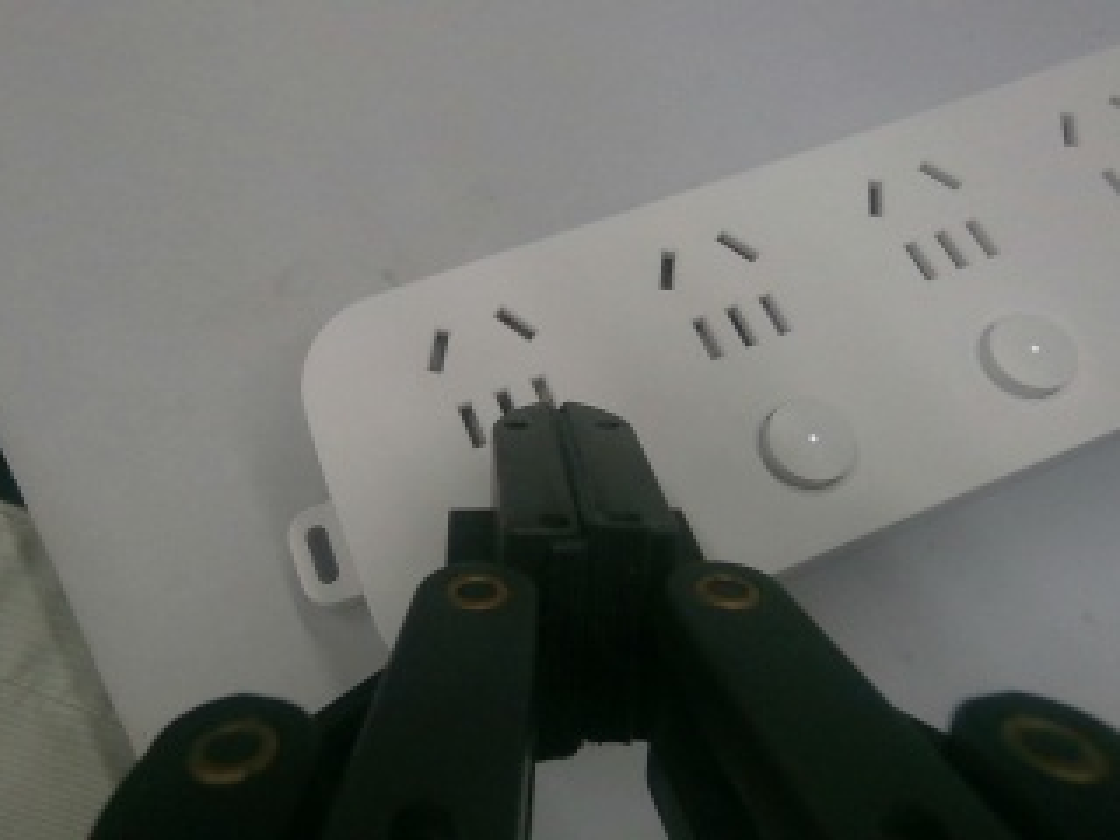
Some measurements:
- 3cm of clearance, enough for the round button seen at (806, 442)? Write 1 for yes and 0 for no.
- 1
